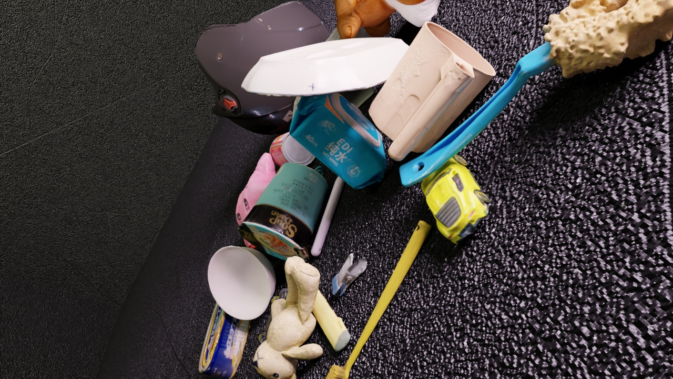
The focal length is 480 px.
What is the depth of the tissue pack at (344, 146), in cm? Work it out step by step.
Endpoints: (299, 98), (384, 173)
Actual span: about 13.9 cm
Apparent span = sqrt((384 - 299)^2 + (173 - 98)^2) = 113 px
Depth = focal length * actual span / apparent span = 480 * 13.9 / 113 = 59.0 cm
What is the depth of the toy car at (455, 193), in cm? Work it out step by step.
Endpoints: (436, 170), (474, 231)
Actual span: about 6.4 cm
Apparent span = sqrt((474 - 436)^2 + (231 - 170)^2) = 72 px
Depth = focal length * actual span / apparent span = 480 * 6.4 / 72 = 42.7 cm
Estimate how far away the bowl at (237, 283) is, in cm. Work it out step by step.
Endpoints: (240, 246), (240, 319)
Actual span: about 11.6 cm
Apparent span = 319 - 246 = 73 px
Depth = focal length * actual span / apparent span = 480 * 11.6 / 73 = 76.3 cm
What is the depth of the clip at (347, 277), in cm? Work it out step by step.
Endpoints: (364, 258), (339, 295)
Actual span: about 5.1 cm
Apparent span = sqrt((364 - 339)^2 + (295 - 258)^2) = 45 px
Depth = focal length * actual span / apparent span = 480 * 5.1 / 45 = 54.4 cm
